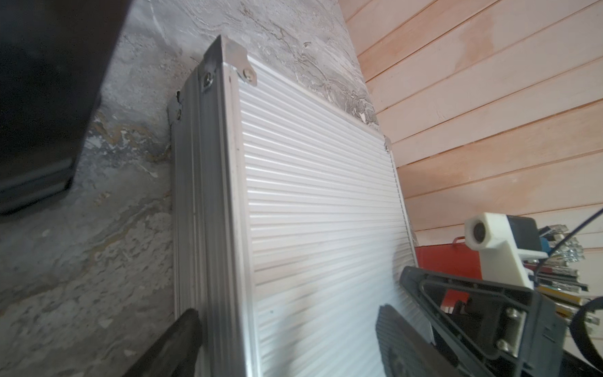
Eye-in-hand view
(1) Tell me the distance from the viewpoint to the surface at (532,249). I need it in centimeters. Roughly is fine.
Solution: around 21 cm
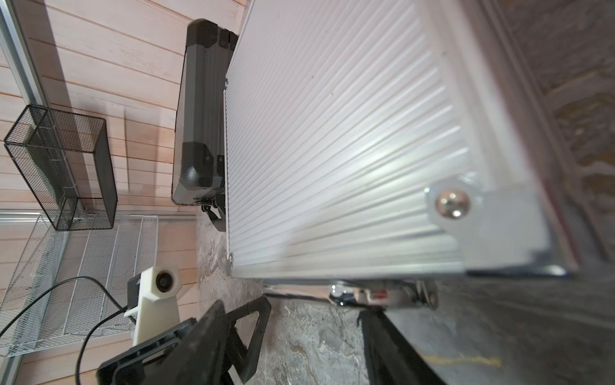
(2) Tell me the distance from the viewpoint to the surface at (57,240). I need it in centimeters. Roughly is fine.
Solution: around 67 cm
